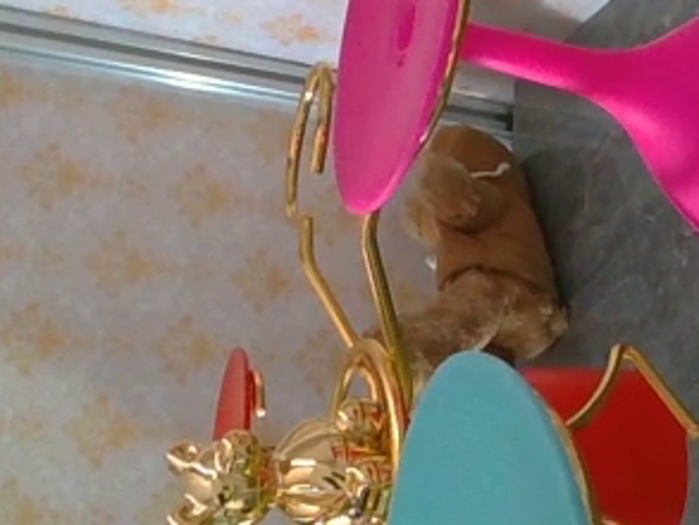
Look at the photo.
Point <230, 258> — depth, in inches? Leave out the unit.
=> 34.7
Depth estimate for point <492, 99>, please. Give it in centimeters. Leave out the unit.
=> 93.2
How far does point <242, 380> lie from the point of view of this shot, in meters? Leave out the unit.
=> 0.320
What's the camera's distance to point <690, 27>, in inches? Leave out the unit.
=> 7.8
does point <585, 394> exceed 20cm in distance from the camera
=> Yes
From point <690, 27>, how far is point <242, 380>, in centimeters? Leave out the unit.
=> 18.8
